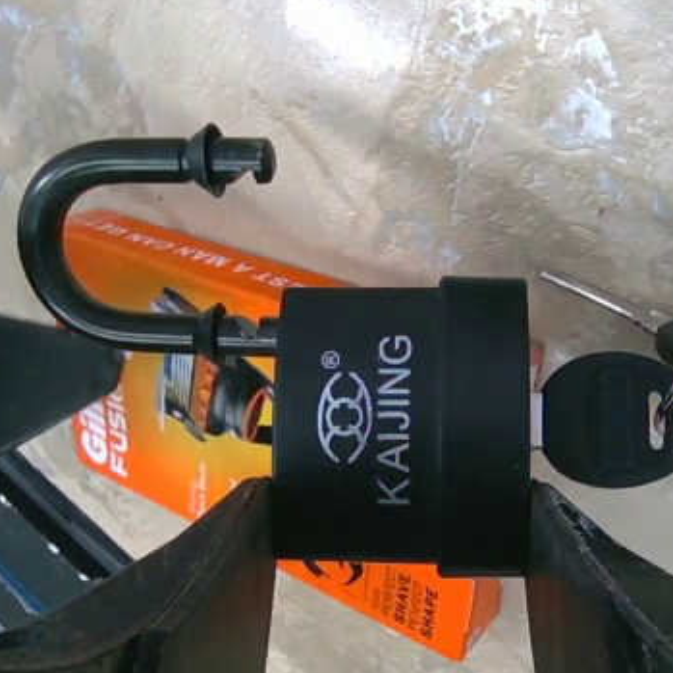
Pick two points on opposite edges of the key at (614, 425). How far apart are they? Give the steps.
Physical size ≈ 2.6 cm
Endpoints: (614, 353), (614, 486)
Size in the image = 486 - 353 = 133 px
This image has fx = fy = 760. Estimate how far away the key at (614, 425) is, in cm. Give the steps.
Distance = focal length * physical size / size in the image = 760 * 2.6 / 133 = 14.9 cm
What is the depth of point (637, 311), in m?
0.180
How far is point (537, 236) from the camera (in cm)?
18.6
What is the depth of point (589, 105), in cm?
16.8
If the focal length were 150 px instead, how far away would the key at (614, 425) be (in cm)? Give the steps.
Distance = focal length * physical size / size in the image = 150 * 2.6 / 133 = 2.9 cm
